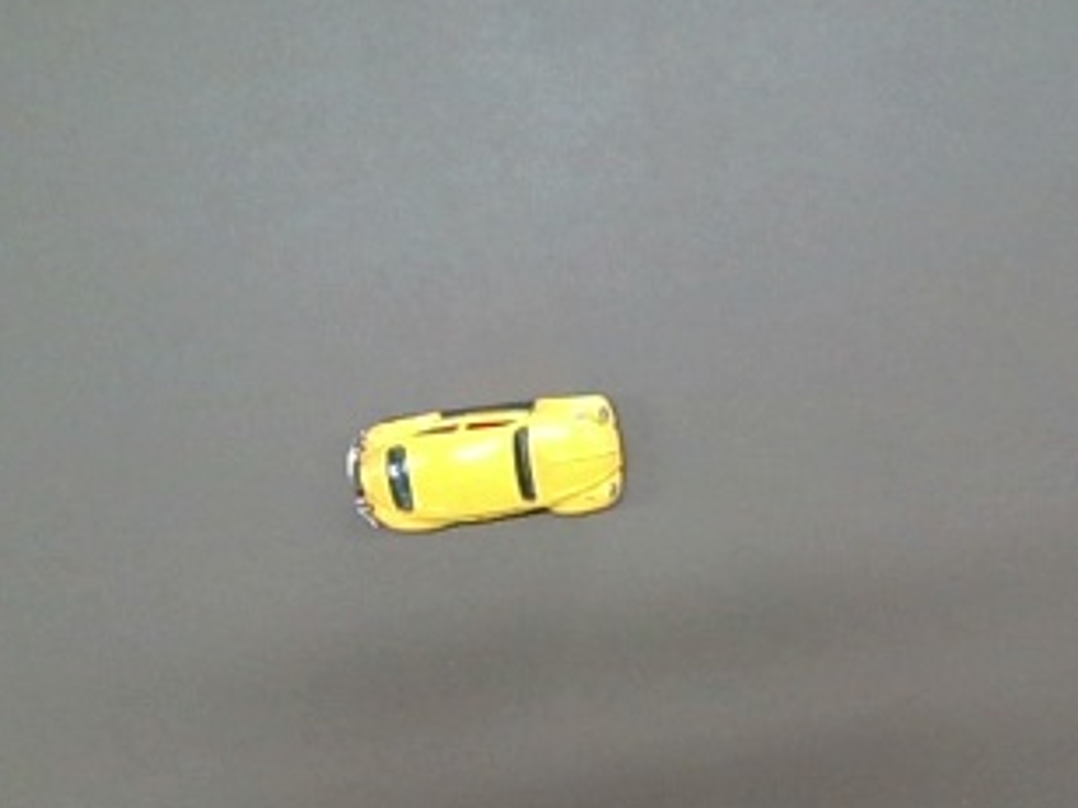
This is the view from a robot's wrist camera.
Tip to tip, the yellow beetle car at x=435, y=470 measures about 108mm.
The width of the yellow beetle car at x=435, y=470 is 45mm.
Relative to the camera, the yellow beetle car at x=435, y=470 sits at a depth of 533mm.
